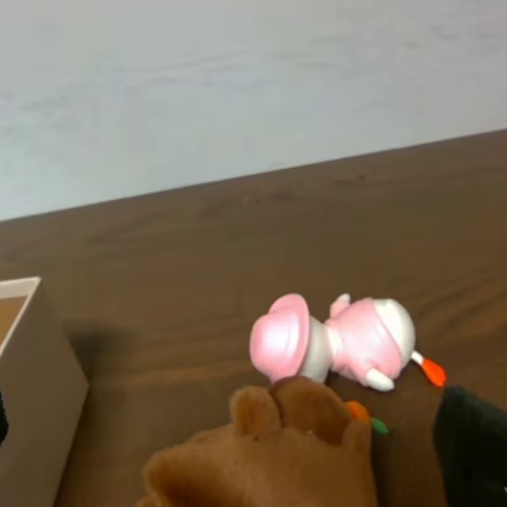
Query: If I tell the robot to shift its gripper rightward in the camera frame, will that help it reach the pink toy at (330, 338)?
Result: Yes.
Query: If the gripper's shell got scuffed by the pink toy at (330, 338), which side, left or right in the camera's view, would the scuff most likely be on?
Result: Right.
